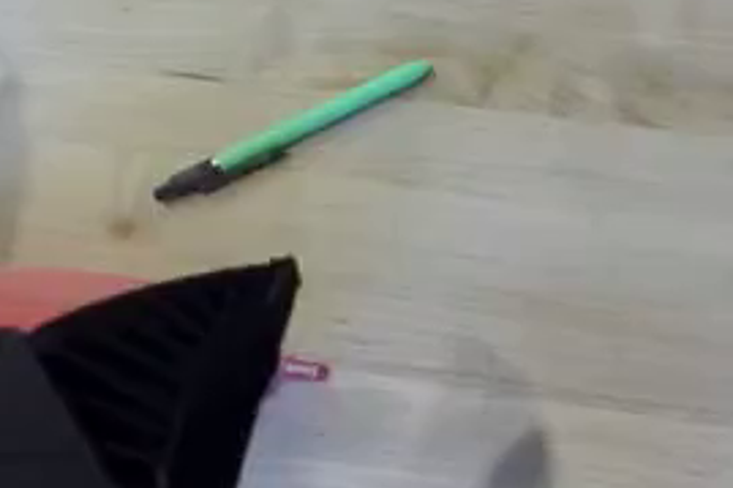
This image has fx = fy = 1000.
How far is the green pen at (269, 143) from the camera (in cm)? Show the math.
Real span ≈ 14.6 cm
Endpoints: (159, 199), (429, 64)
Apparent span = √((429 - 159)² + (199 - 64)²) = 302 px
Distance from the camera = focal length · real span / apparent span = 1000 · 14.6 / 302 = 48.3 cm
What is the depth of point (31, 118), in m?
0.505
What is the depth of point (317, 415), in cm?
44.0
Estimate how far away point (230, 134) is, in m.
0.495
